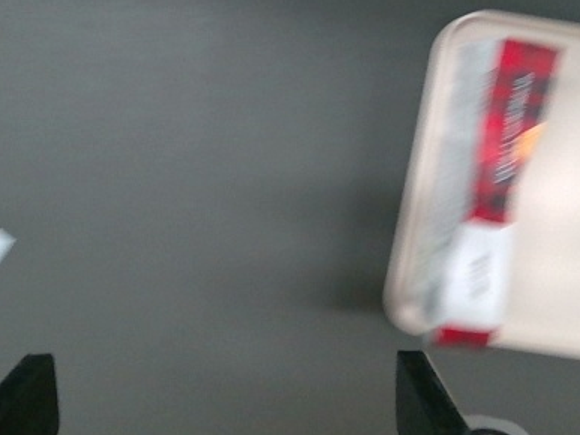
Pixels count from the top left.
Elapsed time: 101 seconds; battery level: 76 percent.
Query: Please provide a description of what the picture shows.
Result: The picture is a slightly blurred view of a dark grey surface with a pale tray holding a red and white package at the right, and black gripper fingers along the lower edge.
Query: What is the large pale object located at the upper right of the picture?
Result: It is a pale tray with rounded corners.
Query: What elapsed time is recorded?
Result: 101 seconds
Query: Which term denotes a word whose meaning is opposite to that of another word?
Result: Antonym
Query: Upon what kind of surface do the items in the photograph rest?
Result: A plain dark grey surface
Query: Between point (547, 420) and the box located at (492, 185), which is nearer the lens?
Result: The box located at (492, 185).
